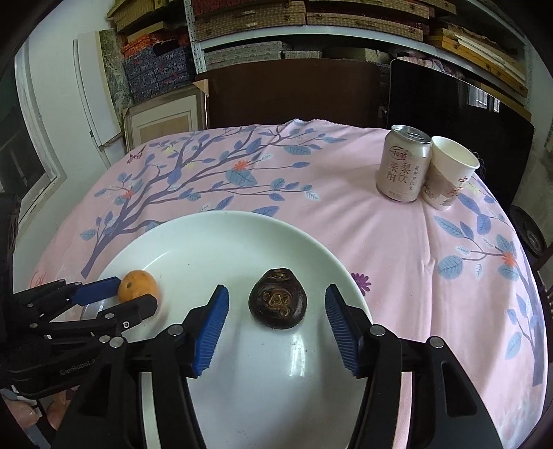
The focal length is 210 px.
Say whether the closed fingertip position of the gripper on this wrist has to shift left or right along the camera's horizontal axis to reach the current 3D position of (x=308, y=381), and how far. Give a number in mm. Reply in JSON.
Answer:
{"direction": "right", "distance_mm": 21}

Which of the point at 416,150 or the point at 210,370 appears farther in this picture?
the point at 416,150

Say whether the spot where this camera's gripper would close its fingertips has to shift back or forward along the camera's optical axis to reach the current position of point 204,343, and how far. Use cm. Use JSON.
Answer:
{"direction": "back", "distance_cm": 5.1}

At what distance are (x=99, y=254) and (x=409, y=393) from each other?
1.309ft

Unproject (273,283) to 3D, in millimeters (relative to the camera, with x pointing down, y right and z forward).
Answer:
(36, -3, 157)

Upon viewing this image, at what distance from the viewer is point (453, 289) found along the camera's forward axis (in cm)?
15.5

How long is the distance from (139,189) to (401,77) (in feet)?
3.235

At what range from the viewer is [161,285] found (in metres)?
0.185

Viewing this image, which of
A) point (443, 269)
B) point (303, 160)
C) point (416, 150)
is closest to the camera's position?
point (443, 269)

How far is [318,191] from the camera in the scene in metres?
0.271

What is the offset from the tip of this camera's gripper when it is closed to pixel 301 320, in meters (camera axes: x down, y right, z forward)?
(0.030, 0.017, 0.027)

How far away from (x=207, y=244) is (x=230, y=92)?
987 millimetres

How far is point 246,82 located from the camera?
0.820 m

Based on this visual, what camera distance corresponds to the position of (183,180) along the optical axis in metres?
0.329

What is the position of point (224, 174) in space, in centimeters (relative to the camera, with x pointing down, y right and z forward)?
(-9.6, -8.5, 32.1)

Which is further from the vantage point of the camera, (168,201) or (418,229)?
(168,201)

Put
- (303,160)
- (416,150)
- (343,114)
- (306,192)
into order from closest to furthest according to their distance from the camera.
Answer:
(416,150)
(306,192)
(303,160)
(343,114)

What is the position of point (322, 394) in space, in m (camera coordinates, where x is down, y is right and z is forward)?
(0.110, 0.031, 0.115)

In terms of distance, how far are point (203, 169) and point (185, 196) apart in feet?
0.246

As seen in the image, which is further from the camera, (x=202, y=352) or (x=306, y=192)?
(x=306, y=192)

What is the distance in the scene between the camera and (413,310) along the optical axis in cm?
15.5

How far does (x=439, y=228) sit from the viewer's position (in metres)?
0.207

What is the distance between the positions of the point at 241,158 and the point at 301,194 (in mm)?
146

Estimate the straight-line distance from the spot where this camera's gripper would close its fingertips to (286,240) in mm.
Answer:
65

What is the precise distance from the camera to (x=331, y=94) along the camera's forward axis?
791 mm

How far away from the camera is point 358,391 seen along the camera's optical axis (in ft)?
0.331

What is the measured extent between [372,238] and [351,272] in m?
0.051
